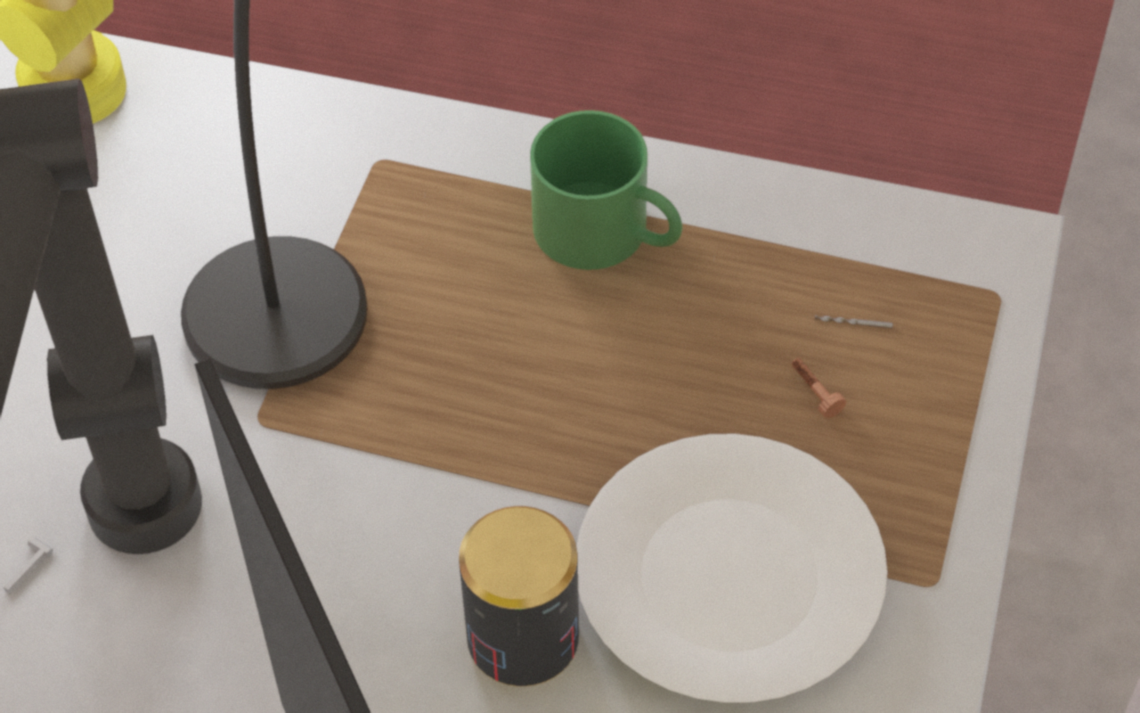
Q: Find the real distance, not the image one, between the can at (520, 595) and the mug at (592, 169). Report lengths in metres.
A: Roughly 0.44 m.
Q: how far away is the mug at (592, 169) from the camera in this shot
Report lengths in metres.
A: Somewhere near 1.64 m.
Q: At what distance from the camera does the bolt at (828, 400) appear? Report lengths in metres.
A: Looks like 1.51 m.
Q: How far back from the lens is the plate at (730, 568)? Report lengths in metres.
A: Estimated at 1.45 m.
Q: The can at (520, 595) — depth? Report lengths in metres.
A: Approximately 1.31 m.
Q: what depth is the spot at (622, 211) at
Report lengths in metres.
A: That's 1.56 m.
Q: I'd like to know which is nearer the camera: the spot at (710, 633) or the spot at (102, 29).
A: The spot at (710, 633) is the nearer one.
